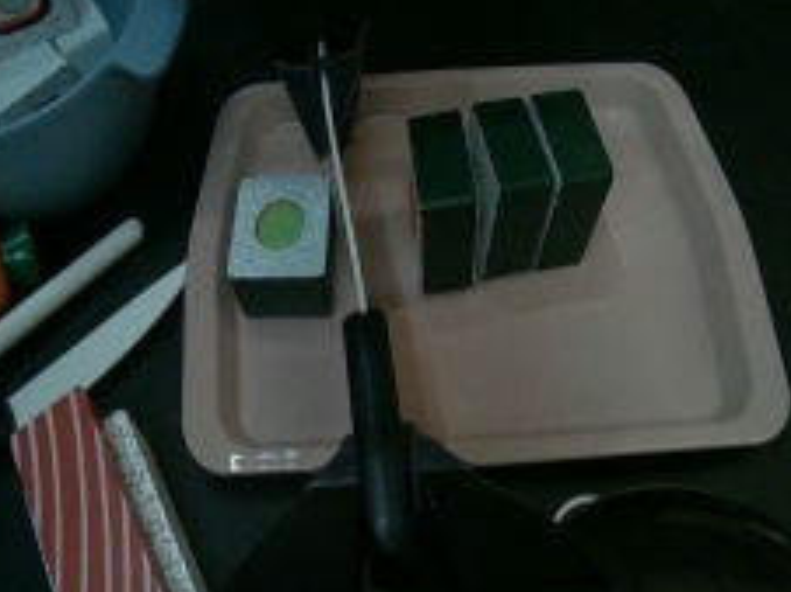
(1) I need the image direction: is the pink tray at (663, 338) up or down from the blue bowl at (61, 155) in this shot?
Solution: down
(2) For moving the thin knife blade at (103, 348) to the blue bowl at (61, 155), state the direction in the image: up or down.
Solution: up
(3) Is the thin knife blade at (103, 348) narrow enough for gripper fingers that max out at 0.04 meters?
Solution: yes
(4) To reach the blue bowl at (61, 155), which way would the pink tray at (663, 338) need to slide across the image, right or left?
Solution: left
